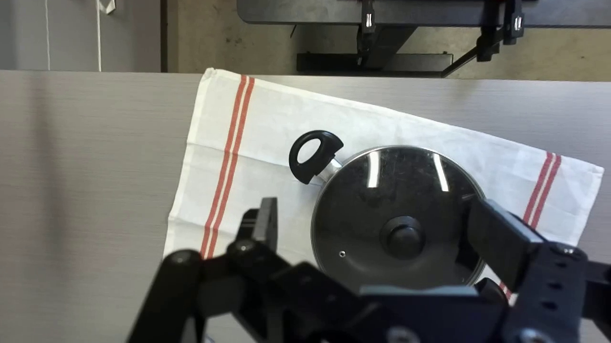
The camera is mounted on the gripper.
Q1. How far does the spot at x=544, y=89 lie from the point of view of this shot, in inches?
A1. 21.9 inches.

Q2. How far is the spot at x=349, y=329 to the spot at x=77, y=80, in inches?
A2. 29.3 inches.

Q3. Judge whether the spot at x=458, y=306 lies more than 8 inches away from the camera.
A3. No.

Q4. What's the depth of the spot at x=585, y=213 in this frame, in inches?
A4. 22.4 inches.

